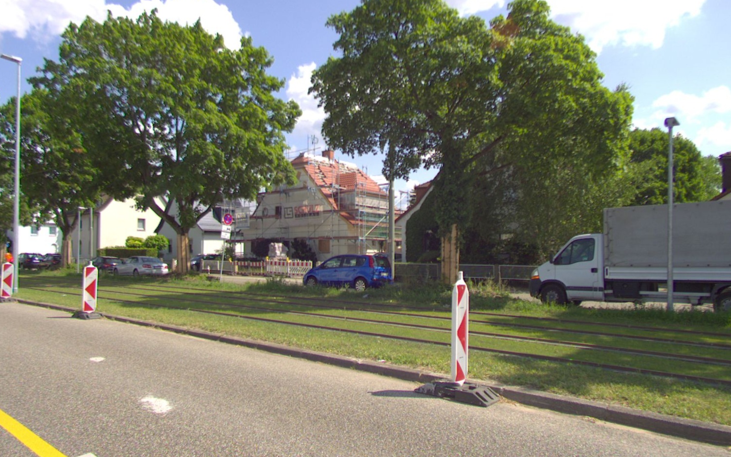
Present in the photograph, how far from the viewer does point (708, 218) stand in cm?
1237

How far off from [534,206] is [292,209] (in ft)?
72.8

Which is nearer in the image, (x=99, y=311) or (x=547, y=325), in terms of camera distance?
(x=547, y=325)

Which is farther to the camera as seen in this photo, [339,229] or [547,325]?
[339,229]

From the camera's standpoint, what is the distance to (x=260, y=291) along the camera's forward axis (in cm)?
1949

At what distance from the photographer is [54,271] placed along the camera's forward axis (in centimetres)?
3721

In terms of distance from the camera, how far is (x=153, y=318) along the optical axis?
1041 cm

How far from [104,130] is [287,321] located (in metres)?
17.7

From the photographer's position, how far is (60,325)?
984 centimetres

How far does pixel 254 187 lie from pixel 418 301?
20.9 meters

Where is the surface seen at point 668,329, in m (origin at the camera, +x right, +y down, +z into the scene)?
(6.09, 1.98, 10.22)

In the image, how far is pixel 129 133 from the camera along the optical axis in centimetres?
2443

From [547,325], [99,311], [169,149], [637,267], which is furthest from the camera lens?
[169,149]

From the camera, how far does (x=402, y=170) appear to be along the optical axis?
18.9 m

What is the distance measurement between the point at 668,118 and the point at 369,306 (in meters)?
8.87

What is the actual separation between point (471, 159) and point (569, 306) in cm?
595

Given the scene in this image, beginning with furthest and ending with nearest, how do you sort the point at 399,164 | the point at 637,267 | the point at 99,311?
the point at 399,164 → the point at 637,267 → the point at 99,311

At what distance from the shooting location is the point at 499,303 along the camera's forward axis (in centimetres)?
1371

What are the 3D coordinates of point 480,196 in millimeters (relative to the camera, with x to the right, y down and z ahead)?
(5380, -1467, 23420)

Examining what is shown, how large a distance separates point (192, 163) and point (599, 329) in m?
20.2

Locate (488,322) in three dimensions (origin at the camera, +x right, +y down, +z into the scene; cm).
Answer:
(269, 202, 1088)

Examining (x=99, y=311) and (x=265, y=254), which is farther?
(x=265, y=254)

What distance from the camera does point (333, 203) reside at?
38.6 metres
